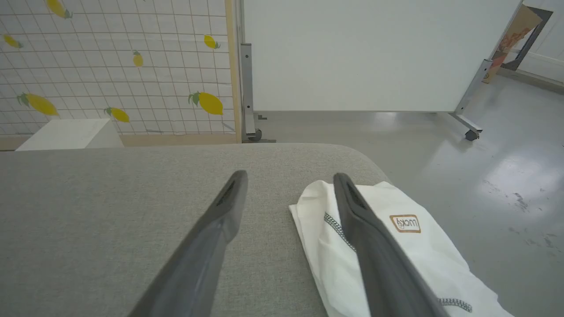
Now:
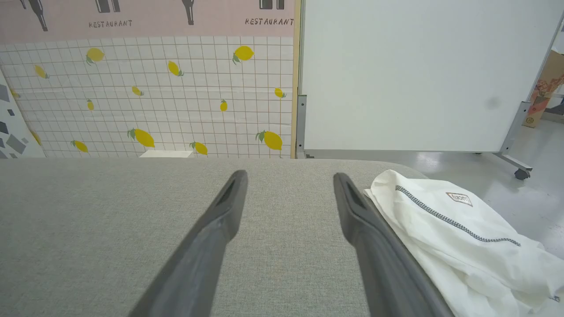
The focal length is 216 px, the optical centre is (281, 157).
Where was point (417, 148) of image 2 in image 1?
[374, 108]
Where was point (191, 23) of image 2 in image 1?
out of view
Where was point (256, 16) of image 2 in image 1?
out of view
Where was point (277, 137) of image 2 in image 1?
[216, 99]
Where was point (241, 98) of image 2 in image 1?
[160, 49]
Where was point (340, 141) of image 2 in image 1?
[293, 100]
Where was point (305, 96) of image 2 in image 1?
[249, 45]
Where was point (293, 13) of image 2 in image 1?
out of view
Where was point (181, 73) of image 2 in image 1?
[69, 14]
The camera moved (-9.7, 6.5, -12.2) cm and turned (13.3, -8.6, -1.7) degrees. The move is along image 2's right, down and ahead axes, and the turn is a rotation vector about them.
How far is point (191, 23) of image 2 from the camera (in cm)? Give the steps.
Same point in image 1: out of view, so can't triangulate
Depth by eye ≈ 78.0 cm
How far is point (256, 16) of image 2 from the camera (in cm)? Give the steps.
Same point in image 1: out of view, so can't triangulate
Depth by eye ≈ 76.6 cm
